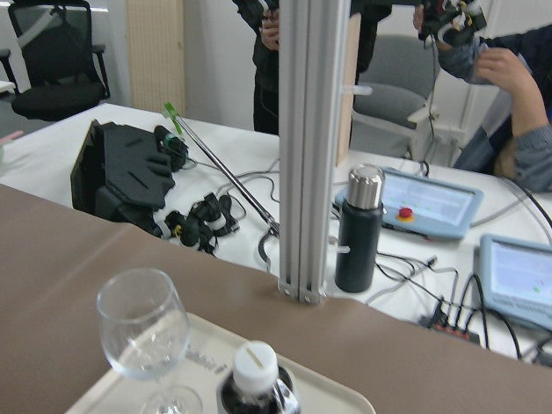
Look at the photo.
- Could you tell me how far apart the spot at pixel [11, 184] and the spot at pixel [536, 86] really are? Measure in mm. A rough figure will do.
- 1294 millimetres
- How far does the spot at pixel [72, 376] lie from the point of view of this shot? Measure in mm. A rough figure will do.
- Maybe 511 millimetres.
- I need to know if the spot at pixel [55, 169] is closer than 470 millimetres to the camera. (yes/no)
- no
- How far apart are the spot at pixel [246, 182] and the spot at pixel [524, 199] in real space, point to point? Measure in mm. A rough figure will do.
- approx 678 millimetres
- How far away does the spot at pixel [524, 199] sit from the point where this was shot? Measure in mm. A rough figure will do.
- The spot at pixel [524, 199] sits about 975 millimetres away.
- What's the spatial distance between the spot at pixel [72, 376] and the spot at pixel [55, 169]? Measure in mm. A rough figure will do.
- About 756 millimetres apart.
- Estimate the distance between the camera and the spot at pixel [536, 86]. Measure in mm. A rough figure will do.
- Somewhere near 922 millimetres.
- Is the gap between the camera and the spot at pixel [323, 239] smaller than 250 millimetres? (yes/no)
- no
